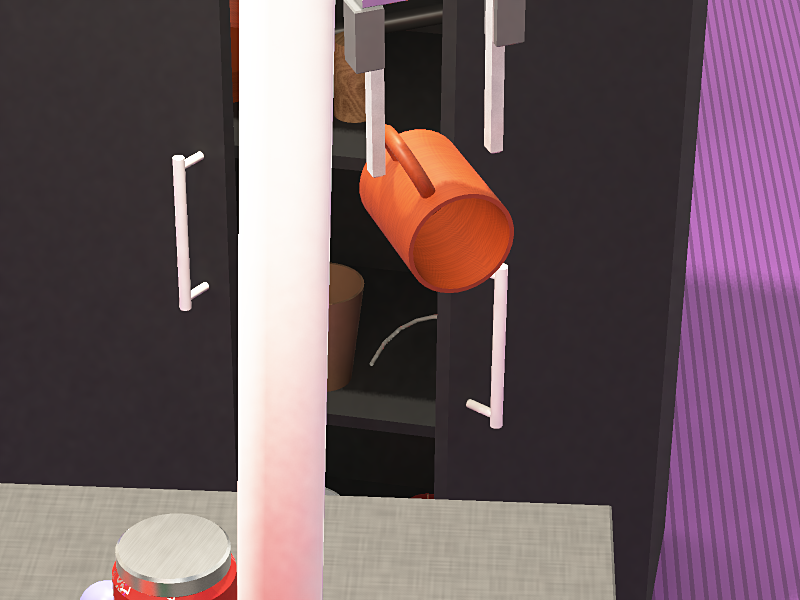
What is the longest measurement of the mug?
0.3 feet
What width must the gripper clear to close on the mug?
0.2 feet
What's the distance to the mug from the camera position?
4.8 feet
